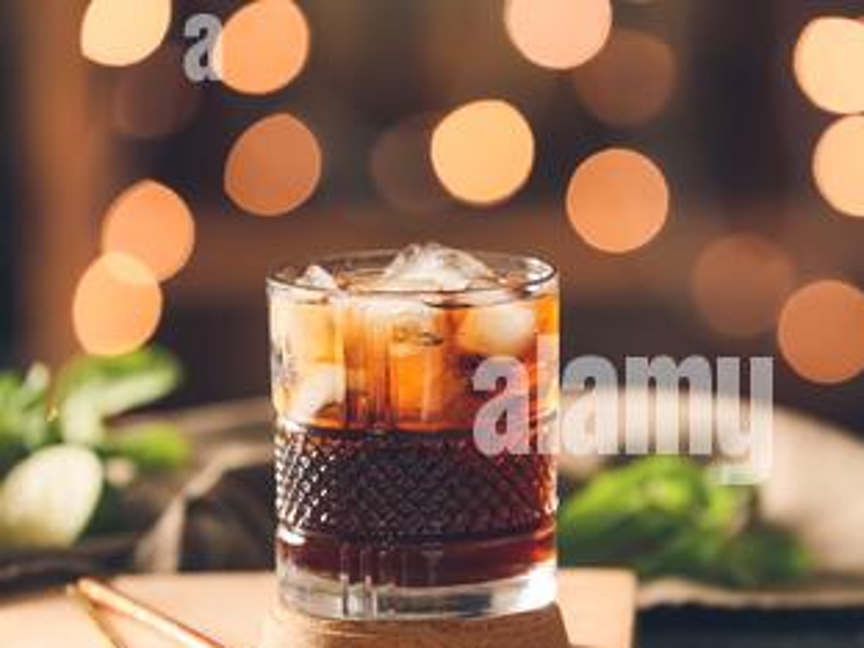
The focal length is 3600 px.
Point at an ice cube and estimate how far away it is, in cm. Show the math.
Location: (433, 270)
Edges: (369, 283), (491, 270)
Apparent size = √((491 - 369)² + (283 - 270)²) = 123 px
Physical size ≈ 3.6 cm
Distance from the camera = focal length × physical size / apparent size = 3600 × 3.6 / 123 = 105.4 cm
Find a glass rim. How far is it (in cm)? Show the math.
Location: (386, 256)
Edges: (267, 275), (558, 275)
Apparent size = 558 - 267 = 291 px
Physical size ≈ 8.5 cm
Distance from the camera = focal length × physical size / apparent size = 3600 × 8.5 / 291 = 105.2 cm
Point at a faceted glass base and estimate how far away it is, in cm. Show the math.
Location: (414, 596)
Edges: (283, 596), (555, 596)
Apparent size = 555 - 283 = 272 px
Physical size ≈ 7.8 cm
Distance from the camera = focal length × physical size / apparent size = 3600 × 7.8 / 272 = 103.2 cm
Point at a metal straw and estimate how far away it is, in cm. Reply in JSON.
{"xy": [195, 643], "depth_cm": 104.8}
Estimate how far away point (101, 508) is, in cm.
121.4
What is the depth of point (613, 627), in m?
1.083
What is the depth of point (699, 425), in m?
1.379
